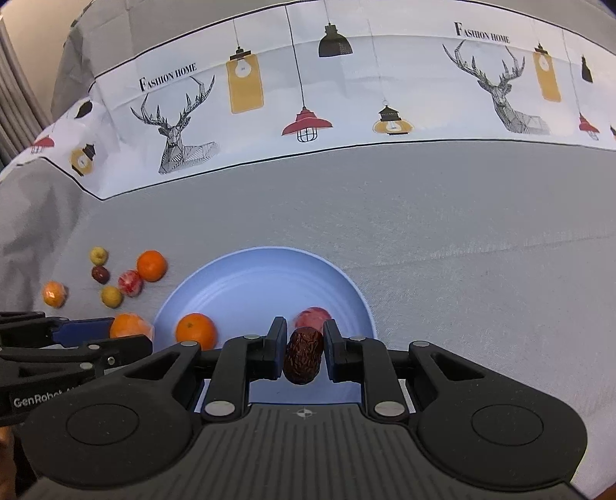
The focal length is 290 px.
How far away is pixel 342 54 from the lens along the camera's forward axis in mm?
401

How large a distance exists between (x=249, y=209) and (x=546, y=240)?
36.2 centimetres

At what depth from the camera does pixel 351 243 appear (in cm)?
29.3

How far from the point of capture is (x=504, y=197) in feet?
0.949

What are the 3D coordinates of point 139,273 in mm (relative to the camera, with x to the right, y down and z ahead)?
(-197, 18, 301)

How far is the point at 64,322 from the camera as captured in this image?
0.479 feet

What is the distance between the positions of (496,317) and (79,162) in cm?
68.3

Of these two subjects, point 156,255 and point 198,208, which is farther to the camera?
point 198,208

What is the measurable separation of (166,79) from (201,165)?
0.744 ft

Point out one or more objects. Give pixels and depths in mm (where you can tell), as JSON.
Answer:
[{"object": "bare orange", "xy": [196, 330], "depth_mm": 226}, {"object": "white printed band", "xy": [346, 96]}, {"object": "grey tablecloth", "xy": [462, 230], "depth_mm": 274}, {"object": "wrinkled dark-red date", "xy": [303, 355], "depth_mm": 131}]

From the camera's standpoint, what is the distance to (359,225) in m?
0.305

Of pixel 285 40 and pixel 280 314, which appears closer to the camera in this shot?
pixel 280 314

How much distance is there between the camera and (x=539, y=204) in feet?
0.892

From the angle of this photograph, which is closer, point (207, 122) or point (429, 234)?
point (429, 234)

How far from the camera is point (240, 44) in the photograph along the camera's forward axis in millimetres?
409

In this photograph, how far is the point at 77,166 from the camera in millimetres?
408

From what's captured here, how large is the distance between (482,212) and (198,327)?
31.8 centimetres

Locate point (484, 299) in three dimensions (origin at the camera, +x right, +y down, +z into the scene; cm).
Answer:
(16.2, 3.8, 22.3)
